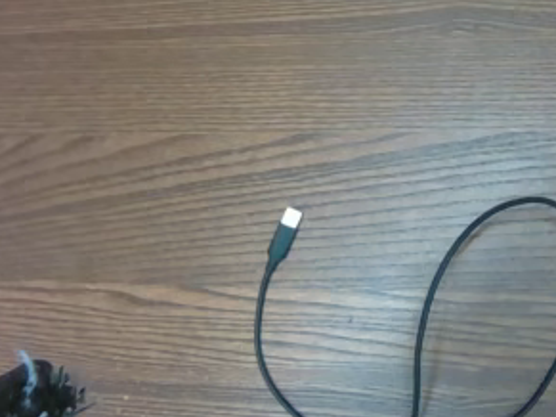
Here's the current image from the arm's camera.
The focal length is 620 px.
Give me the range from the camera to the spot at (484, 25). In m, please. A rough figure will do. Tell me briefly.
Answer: Relative to the camera, the spot at (484, 25) sits at a depth of 0.46 meters.
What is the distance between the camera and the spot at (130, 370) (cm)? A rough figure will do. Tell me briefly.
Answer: The distance from the camera to the spot at (130, 370) is 51 centimeters.
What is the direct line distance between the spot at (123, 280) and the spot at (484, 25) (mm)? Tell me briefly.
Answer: A string stretched from the spot at (123, 280) to the spot at (484, 25) would measure 345 millimeters.
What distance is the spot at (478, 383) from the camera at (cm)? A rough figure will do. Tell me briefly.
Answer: The distance from the camera to the spot at (478, 383) is 43 centimeters.
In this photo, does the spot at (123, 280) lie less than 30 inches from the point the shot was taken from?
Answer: Yes
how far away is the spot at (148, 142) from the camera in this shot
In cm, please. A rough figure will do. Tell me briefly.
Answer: The depth of the spot at (148, 142) is 52 centimeters.
